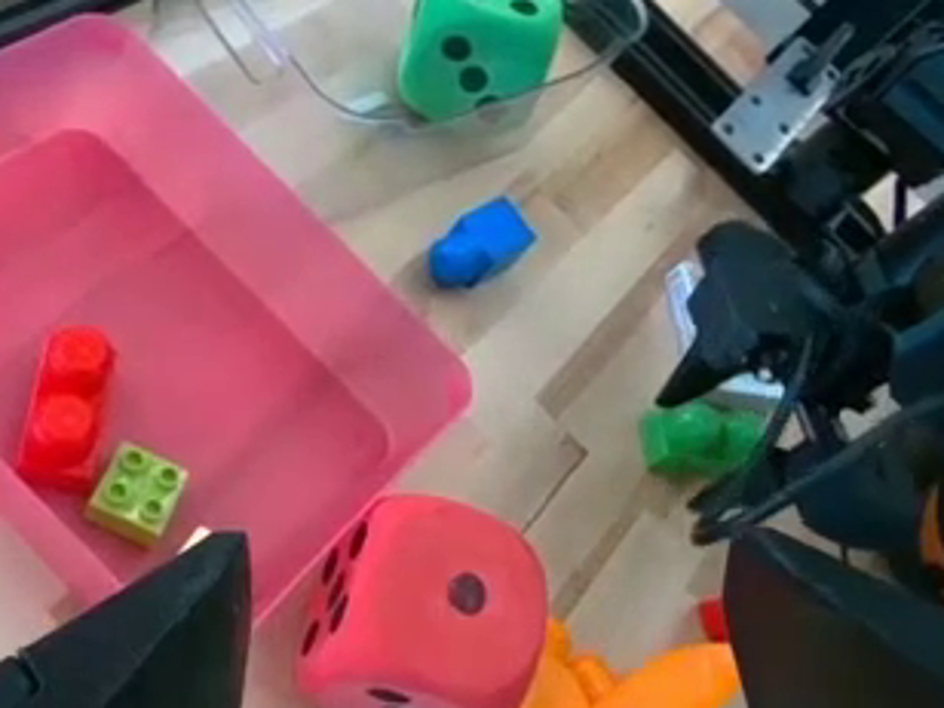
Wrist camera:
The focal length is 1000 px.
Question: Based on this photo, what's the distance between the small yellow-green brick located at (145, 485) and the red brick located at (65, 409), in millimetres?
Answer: about 45 millimetres

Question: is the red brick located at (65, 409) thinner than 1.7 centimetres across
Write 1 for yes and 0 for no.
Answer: 0

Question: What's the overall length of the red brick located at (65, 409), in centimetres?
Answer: about 6.9 centimetres

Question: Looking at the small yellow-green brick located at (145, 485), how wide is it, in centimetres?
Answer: about 3.3 centimetres

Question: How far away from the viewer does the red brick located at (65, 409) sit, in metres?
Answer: about 0.401 metres

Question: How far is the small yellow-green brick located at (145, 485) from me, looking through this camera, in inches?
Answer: about 16.3 inches

